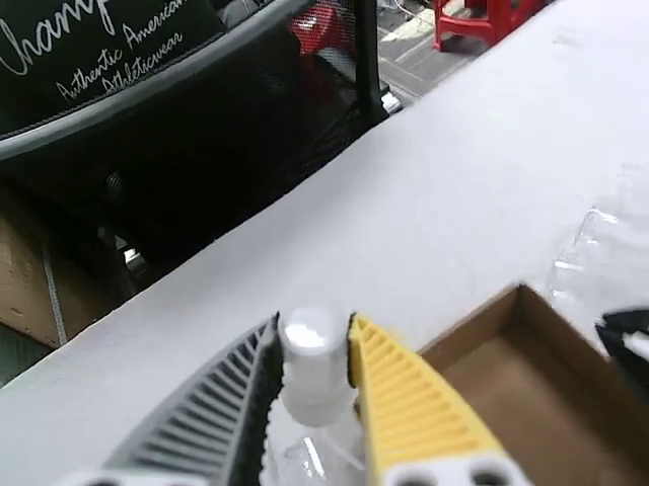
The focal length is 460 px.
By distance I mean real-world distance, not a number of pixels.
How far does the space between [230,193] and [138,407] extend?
0.299m

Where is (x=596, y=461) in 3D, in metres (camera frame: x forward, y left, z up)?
(0.306, -0.181, -0.146)

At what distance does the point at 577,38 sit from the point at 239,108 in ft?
1.387

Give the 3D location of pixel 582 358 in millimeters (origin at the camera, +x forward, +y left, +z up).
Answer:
(314, -175, -79)

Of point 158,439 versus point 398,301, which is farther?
point 398,301

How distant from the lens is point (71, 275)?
156.0cm

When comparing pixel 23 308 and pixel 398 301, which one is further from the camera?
pixel 23 308

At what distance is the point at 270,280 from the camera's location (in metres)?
0.484

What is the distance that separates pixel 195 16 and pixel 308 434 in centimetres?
73.2

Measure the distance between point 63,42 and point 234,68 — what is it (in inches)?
17.45

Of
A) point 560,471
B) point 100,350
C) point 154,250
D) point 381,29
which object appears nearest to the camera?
point 560,471

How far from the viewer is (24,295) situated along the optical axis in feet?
3.978

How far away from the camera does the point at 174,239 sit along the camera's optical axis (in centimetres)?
65.8

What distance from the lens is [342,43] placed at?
583 mm

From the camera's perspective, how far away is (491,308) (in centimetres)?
34.0

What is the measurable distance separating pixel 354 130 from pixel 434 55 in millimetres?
1378

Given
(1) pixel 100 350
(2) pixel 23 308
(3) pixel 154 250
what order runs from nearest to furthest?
(1) pixel 100 350 < (3) pixel 154 250 < (2) pixel 23 308

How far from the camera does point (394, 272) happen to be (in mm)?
444

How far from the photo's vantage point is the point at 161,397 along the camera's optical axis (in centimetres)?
44.1

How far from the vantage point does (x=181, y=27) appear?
31.22 inches

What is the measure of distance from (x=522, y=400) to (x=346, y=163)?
12.84 inches

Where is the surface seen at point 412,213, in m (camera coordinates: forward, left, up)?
(0.481, -0.091, 0.032)

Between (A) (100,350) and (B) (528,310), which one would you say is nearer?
(B) (528,310)
